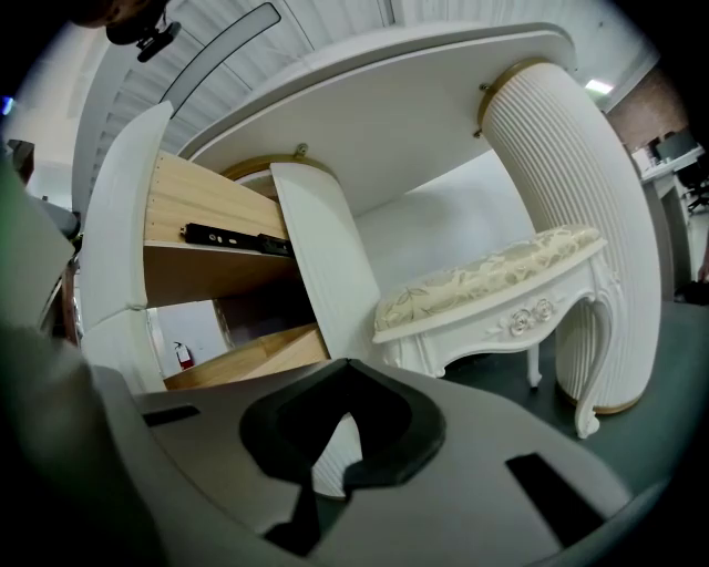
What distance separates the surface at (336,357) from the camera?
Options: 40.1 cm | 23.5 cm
23.5 cm
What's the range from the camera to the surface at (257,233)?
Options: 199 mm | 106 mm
199 mm
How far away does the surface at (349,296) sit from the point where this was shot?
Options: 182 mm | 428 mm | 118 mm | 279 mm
279 mm
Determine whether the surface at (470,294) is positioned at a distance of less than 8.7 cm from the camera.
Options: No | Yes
No
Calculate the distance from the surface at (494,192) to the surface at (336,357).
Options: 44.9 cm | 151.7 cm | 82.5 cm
82.5 cm
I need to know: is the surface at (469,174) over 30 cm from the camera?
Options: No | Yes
Yes
